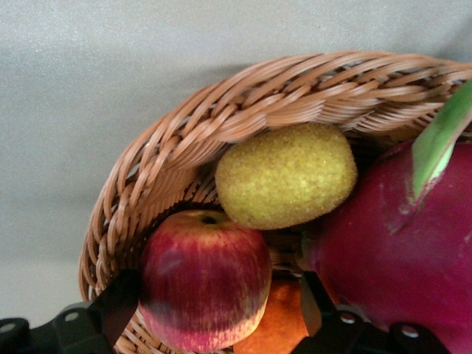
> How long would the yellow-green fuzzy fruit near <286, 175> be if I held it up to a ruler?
6.1 cm end to end.
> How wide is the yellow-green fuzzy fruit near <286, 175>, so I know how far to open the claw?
4.2 cm, roughly.
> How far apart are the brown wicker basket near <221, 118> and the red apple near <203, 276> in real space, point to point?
Approximately 6.8 cm.
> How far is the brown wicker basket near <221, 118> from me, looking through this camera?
Around 10.7 cm.
